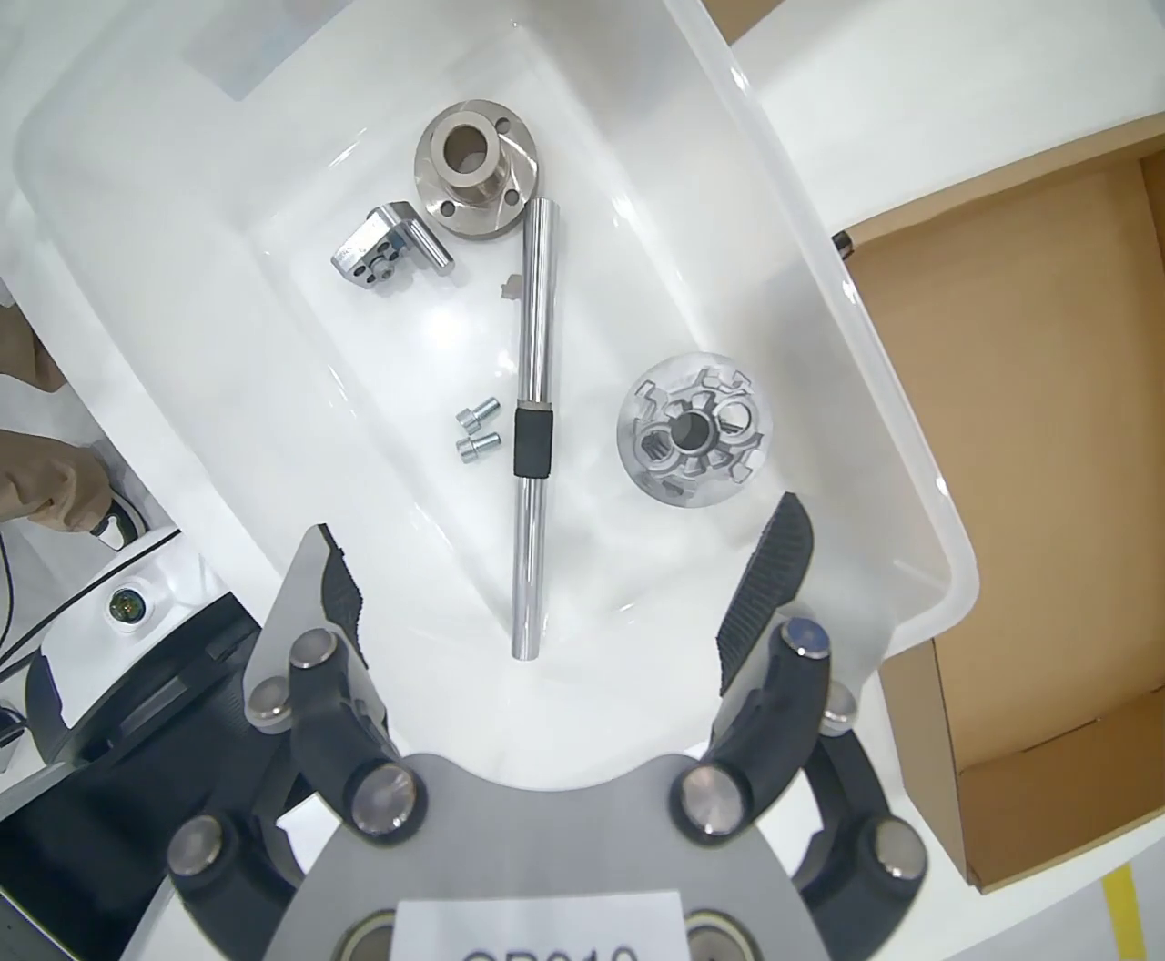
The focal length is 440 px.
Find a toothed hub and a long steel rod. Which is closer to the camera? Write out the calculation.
Toothed hub: at (694, 440), depth ≈ 16.1 cm
Long steel rod: at (531, 364), depth ≈ 21.1 cm
Depths: 16.1 < 21.1
Closer to the camera: toothed hub
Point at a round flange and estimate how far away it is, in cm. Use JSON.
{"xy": [477, 167], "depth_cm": 19.5}
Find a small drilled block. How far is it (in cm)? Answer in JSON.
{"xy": [386, 251], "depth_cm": 20.0}
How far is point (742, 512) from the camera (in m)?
0.23
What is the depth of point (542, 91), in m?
0.19
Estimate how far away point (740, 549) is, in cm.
23.5
